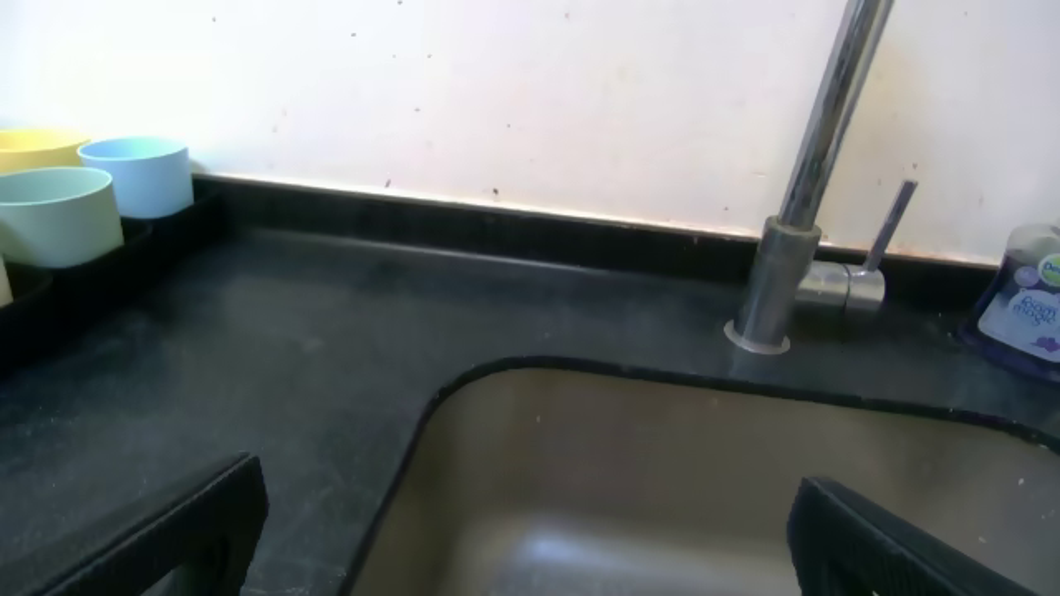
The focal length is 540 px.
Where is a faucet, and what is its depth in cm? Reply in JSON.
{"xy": [792, 278], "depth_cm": 37.7}
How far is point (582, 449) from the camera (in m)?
0.33
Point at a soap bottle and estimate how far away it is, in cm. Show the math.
Location: (1011, 330)
Endpoints: (1010, 237), (1010, 366)
Apparent size = 366 - 237 = 129 px
True size ≈ 10.0 cm
Distance from the camera = focal length * true size / apparent size = 540 * 10.0 / 129 = 41.9 cm
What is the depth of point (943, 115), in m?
0.42
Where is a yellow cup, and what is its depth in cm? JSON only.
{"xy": [35, 148], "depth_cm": 43.2}
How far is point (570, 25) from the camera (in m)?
0.41
